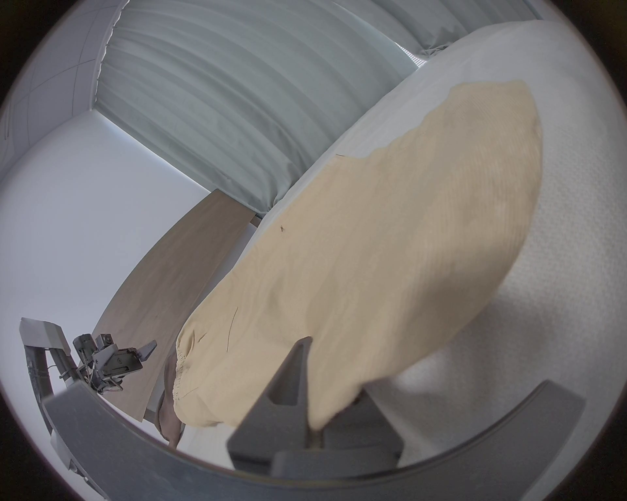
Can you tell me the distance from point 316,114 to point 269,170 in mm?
475

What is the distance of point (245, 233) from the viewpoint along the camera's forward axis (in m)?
1.21

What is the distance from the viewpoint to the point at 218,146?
0.97 m

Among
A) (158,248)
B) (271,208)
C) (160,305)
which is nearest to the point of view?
(160,305)

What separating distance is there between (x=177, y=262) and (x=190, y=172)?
768 mm

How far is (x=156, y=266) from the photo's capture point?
0.71 meters

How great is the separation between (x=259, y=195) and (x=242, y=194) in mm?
146

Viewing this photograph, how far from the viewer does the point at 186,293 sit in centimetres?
76.0

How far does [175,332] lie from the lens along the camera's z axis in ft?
2.07

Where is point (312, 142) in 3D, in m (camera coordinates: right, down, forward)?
(0.000, -0.651, 0.903)

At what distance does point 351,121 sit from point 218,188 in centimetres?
107.3

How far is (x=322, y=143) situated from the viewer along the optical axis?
903 millimetres

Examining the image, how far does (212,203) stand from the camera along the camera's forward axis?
1.12 m

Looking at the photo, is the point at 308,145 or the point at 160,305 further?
the point at 308,145

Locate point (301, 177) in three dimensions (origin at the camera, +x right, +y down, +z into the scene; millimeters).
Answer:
(-70, -454, 987)

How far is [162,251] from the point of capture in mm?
764

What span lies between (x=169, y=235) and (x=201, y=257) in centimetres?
24.6

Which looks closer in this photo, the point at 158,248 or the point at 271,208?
the point at 158,248

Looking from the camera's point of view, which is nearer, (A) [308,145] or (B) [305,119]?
(B) [305,119]

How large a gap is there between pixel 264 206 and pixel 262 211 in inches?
2.06

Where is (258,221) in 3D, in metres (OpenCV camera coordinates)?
(-0.434, -0.246, 1.323)

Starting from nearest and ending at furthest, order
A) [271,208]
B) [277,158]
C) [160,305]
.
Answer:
1. [160,305]
2. [277,158]
3. [271,208]

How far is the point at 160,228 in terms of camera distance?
0.85 meters
